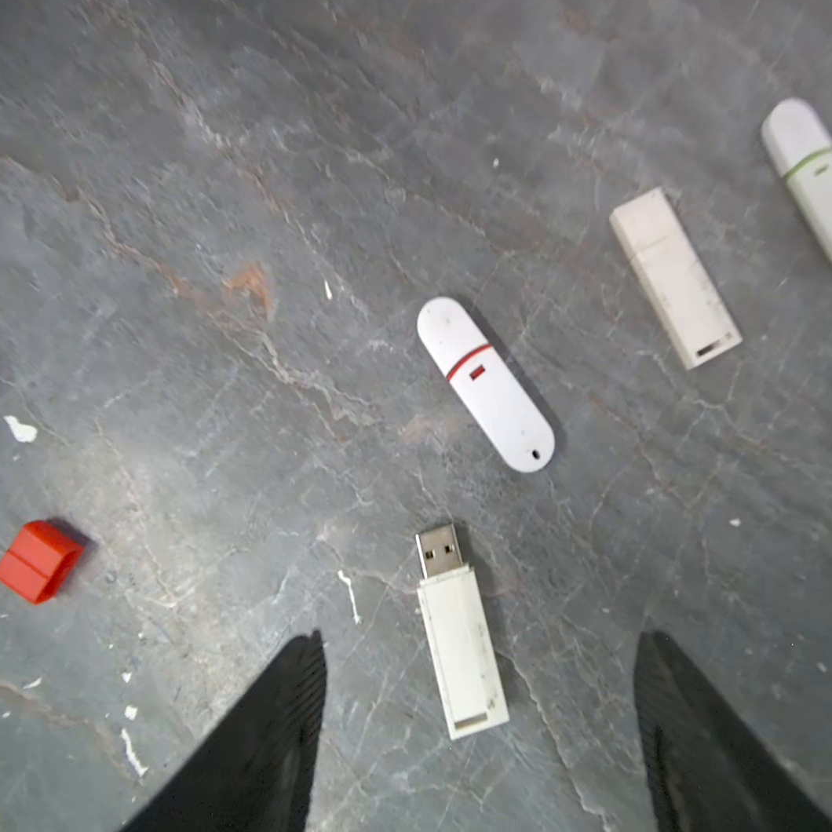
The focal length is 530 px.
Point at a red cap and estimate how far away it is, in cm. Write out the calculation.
Position in the image: (38, 562)
Edge pixels: (12, 543), (65, 579)
Apparent size = √((65 - 12)² + (579 - 543)²) = 64 px
Physical size ≈ 1.8 cm
Depth = focal length · physical size / apparent size = 530 · 1.8 / 64 = 14.9 cm
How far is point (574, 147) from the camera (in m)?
0.189
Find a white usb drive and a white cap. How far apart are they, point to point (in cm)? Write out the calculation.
White usb drive: pixel (461, 650), depth ≈ 15.4 cm
White cap: pixel (797, 136), depth ≈ 18.3 cm
Gap across the image ≈ 19.0 cm
Depth gap = 18.3 - 15.4 = 2.9 cm
Straight-line distance = √(gap across the image² + depth gap²) = √(19.0² + 2.9²) = 19.2 cm
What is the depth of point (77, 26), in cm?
19.2
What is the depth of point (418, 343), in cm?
17.6
